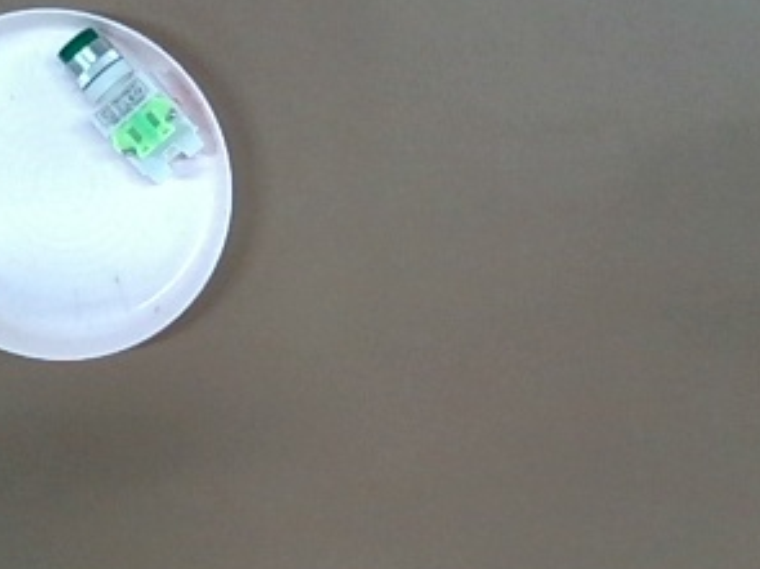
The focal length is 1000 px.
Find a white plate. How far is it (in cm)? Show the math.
Location: (24, 227)
Opposite edges: (55, 9), (55, 359)
Apparent size = 359 − 9 = 350 px
Actual size ≈ 18.6 cm
Distance from the camera = focal length × actual size / apparent size = 1000 × 18.6 / 350 = 53.1 cm
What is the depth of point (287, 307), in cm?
54.9
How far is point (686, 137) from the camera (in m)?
0.53
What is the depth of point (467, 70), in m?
0.53
